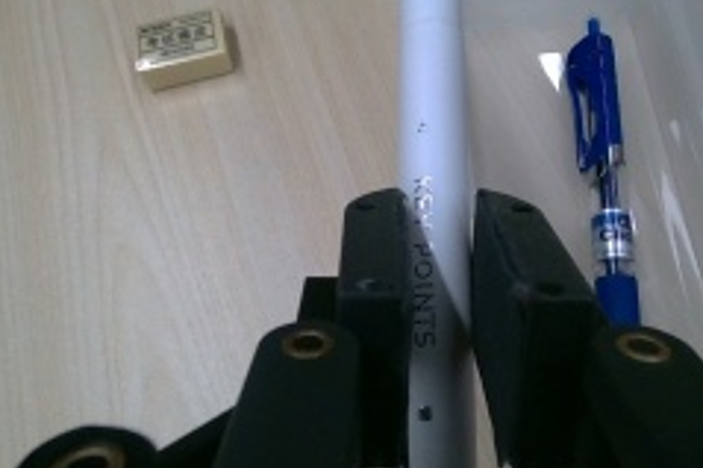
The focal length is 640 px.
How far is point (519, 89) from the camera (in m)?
0.224
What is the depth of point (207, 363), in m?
0.192
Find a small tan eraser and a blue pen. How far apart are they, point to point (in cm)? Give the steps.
Small tan eraser: at (183, 48), depth: about 22.5 cm
Blue pen: at (592, 54), depth: about 21.5 cm
Gap in the image plane: about 14.0 cm
Depth gap = 22.5 - 21.5 = 1.0 cm
Distance = sqrt(gap in the image plane^2 + depth gap^2) = sqrt(14.0^2 + 1.0^2) = 14.0 cm
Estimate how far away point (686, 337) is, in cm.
18.6
